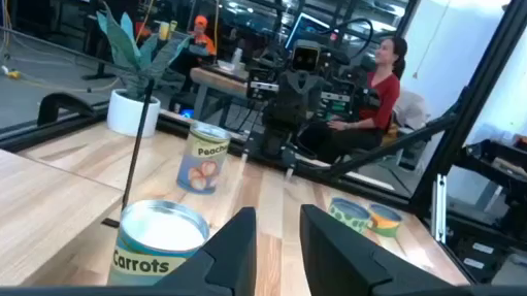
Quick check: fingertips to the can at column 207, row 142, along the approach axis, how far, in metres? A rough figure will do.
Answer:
Moving straight along its axis, the tool tip reaches the level of the can at column 207, row 142 after 0.38 metres.
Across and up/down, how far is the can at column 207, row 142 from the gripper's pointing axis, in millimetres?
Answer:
To center the can at column 207, row 142 on the tool axis, the gripper moves 70 millimetres to the left and 89 millimetres down.
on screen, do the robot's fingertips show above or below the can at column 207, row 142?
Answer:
The robot's fingertips appear below the can at column 207, row 142 in the photo.
